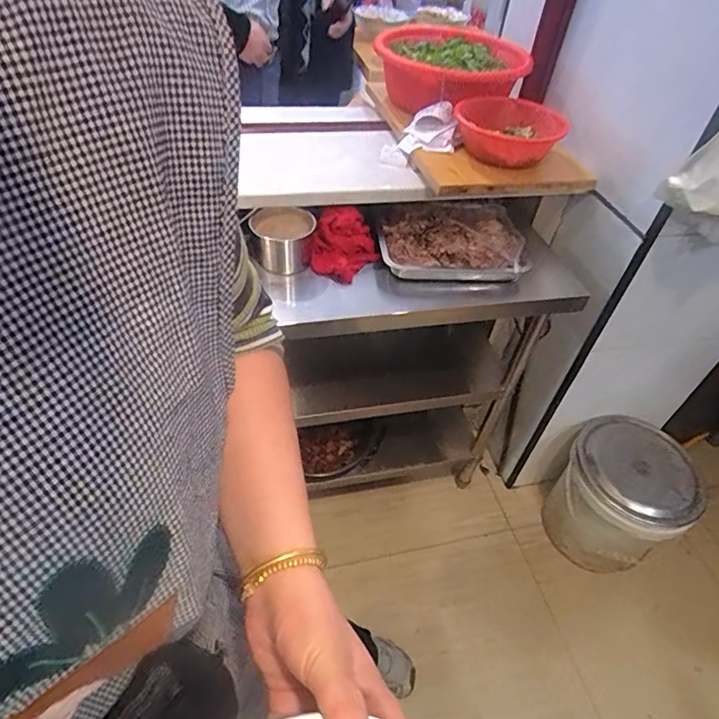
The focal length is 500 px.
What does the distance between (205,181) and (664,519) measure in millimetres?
1190

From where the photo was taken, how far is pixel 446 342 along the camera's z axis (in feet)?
4.11

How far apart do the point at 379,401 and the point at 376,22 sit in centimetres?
138.8

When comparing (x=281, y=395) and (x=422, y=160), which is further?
(x=422, y=160)

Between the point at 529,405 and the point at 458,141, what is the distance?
0.77 m

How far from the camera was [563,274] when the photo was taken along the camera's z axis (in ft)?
3.32

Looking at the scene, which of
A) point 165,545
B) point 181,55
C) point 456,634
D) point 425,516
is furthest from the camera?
point 425,516

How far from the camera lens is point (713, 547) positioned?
1359 mm

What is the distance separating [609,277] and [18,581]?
110.5 cm

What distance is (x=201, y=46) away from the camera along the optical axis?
0.21 metres

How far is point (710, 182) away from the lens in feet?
2.41

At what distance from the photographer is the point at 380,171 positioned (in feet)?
3.20

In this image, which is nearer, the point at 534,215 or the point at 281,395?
the point at 281,395

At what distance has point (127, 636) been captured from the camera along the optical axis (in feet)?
0.76

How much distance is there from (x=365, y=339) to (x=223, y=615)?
0.84 metres

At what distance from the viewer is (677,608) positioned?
1.29 meters

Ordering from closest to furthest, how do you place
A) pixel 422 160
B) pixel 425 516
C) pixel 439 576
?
pixel 422 160 < pixel 439 576 < pixel 425 516

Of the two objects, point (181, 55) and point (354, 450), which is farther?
point (354, 450)

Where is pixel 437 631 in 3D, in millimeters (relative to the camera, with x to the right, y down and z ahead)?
(185, 647, 1199)

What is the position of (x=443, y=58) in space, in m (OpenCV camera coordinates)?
(0.162, -0.583, 0.974)

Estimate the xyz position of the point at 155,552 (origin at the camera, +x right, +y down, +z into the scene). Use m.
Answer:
(-0.090, 0.085, 0.223)

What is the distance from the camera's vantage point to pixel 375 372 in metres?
1.15

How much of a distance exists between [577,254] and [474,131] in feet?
1.22
